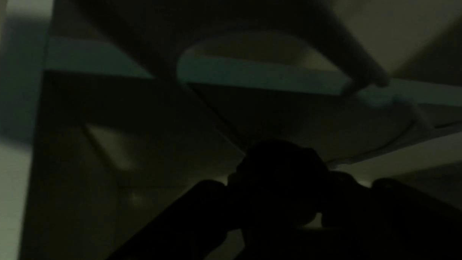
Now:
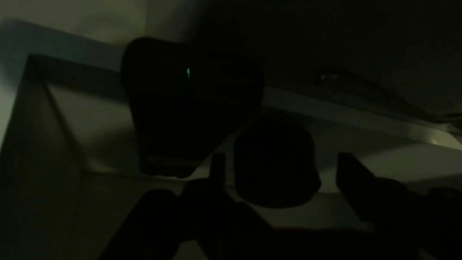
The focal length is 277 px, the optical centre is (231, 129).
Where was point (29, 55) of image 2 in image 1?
moved
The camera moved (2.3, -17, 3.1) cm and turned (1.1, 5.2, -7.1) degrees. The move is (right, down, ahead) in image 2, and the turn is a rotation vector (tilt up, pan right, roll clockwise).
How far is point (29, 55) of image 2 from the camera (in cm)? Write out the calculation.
Match in image 1: it moved, so can't triangulate
Estimated depth ≈ 11.5 cm
